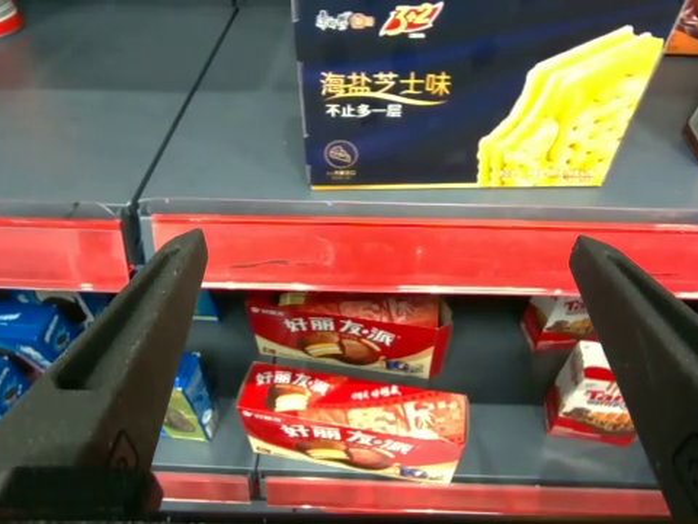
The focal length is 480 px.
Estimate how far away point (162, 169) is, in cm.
27.9
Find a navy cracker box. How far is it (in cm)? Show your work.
Pixel: (471, 93)
Edge pixels: (303, 94), (642, 94)
Size in the image = 642 − 303 = 339 px
Actual size ≈ 15.9 cm
Distance from the camera = focal length × actual size ÷ size in the image = 480 × 15.9 ÷ 339 = 22.5 cm
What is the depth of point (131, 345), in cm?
8.2
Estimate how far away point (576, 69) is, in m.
0.215
